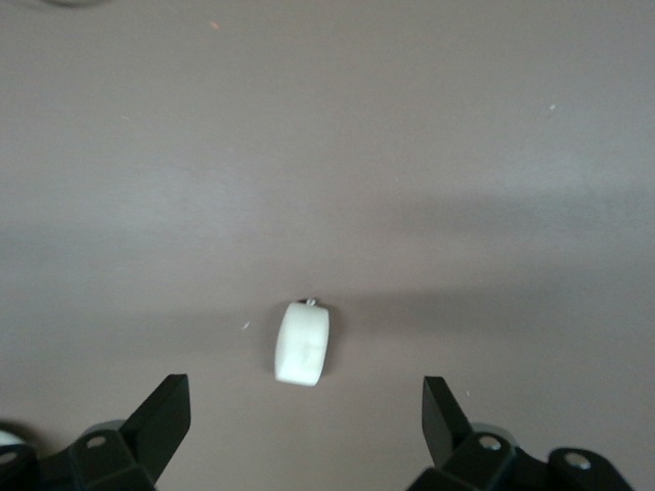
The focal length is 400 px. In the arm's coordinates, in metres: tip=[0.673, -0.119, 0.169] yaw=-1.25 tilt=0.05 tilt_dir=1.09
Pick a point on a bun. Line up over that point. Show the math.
Bun: at (303, 346)
Going straight down, the gripper lands at: (323, 320)
Offset right in the image ≈ -0.015 m
Offset up in the image ≈ -0.018 m
Image right, in the arm's axes = (cos(yaw), sin(yaw)) = (cos(-1.25), sin(-1.25)) = (0.315, -0.949)
Image up, in the arm's axes = (-sin(yaw), cos(yaw)) = (0.949, 0.315)
Move = offset right · image right + offset up · image up = -0.015 · (0.315, -0.949) + (-0.018) · (0.949, 0.315) = (-0.022, 0.009) m
Goal = tip + move = (0.673, -0.119) + (-0.022, 0.009) = (0.651, -0.110) m
Distance to move = √((-0.022)² + 0.009²) = 0.024 m
Already lined up (within 0.02 m)? 0.024 ≥ 0.02, so no
